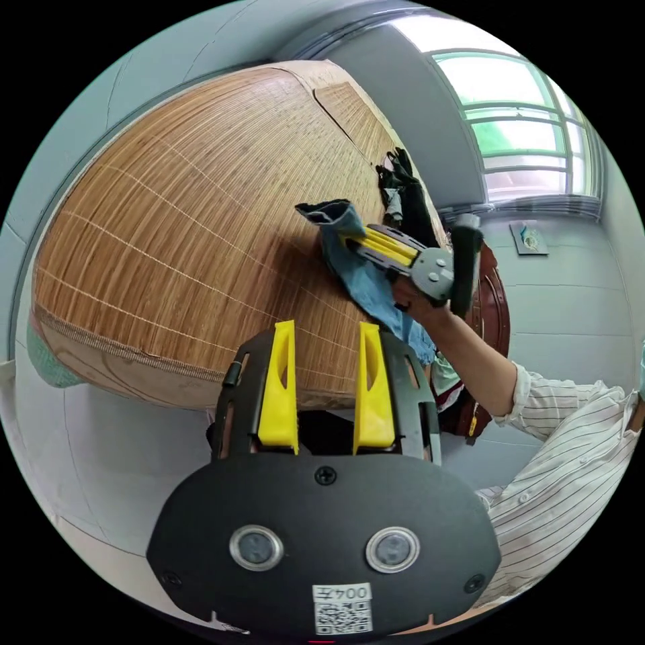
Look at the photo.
Q1. How far into the scene is the surface at column 179, row 286, counting from the camera? Measure in cm. Digits only.
A1. 24.7

Q2. How far into the scene is the surface at column 458, row 469, counting from the camera? Measure in cm. Digits only.
A2. 205.8

Q3. How far into the scene is the surface at column 376, row 272, counting from the camera? Measure in cm. Digits only.
A3. 67.4

Q4. How far into the scene is the surface at column 410, row 210, counting from the camera? Measure in cm. Digits only.
A4. 87.6

